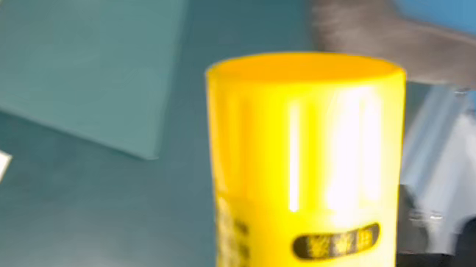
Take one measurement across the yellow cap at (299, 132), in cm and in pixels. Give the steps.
Real span ≈ 2.4 cm
Endpoints: (210, 132), (400, 132)
Apparent span = 400 − 210 = 190 px
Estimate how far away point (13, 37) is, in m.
0.24
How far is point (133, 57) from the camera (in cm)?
28.2
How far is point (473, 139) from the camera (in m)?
0.60
